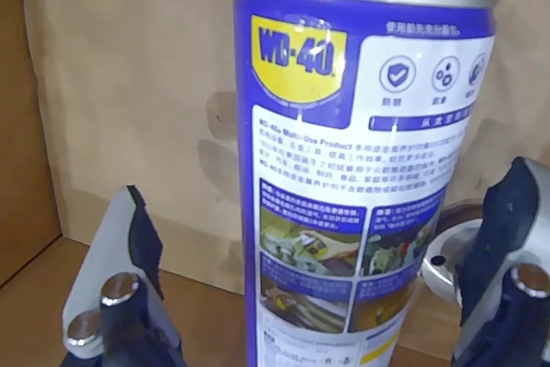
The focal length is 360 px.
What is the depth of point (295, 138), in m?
0.075
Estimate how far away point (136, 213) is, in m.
0.103
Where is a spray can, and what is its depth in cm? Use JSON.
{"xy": [364, 25], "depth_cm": 6.1}
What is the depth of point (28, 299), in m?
0.168
